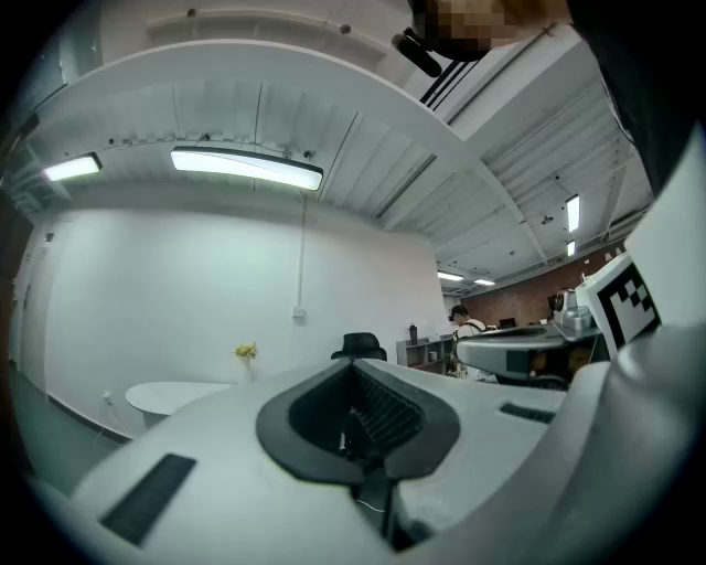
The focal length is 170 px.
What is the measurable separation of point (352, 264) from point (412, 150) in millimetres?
1252

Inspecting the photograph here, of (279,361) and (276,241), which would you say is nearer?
(279,361)

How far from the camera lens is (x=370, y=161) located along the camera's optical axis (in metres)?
1.373

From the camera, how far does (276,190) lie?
157.5 cm

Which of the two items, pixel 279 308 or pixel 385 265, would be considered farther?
pixel 385 265

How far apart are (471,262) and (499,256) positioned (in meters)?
0.734

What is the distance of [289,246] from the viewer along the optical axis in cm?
147.5

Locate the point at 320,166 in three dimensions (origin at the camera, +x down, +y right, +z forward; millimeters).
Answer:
(-1090, -292, 1376)

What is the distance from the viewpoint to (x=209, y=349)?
0.944 metres

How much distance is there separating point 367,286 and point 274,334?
98.8cm

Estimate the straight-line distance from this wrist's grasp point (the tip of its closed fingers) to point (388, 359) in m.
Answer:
1.621

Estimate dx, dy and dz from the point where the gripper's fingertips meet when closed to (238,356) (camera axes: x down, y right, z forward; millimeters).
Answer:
(458, -760, 818)

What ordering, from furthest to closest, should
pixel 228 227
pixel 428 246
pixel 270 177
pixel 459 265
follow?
pixel 459 265 → pixel 428 246 → pixel 228 227 → pixel 270 177

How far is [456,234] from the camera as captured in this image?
2486mm

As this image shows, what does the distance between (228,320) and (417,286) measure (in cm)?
200.5

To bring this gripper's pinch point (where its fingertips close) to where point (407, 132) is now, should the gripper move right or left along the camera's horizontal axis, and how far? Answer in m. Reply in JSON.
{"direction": "right", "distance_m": 0.385}

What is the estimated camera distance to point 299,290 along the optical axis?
138.7 cm

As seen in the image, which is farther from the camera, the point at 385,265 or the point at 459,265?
the point at 459,265

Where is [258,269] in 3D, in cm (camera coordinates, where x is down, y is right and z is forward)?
(-9.3, -78.1, 129.1)

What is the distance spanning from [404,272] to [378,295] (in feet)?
1.713

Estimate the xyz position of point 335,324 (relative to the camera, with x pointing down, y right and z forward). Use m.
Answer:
(0.389, -0.135, 1.420)

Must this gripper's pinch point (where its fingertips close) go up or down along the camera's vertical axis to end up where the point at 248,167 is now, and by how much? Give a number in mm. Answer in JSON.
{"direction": "up", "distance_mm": 860}

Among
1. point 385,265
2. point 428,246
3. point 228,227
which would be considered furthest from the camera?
point 428,246

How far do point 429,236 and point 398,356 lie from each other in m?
1.958

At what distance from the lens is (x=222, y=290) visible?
111.5 centimetres

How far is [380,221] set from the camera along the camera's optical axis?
6.940 ft

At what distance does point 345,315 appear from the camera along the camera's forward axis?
58.69 inches
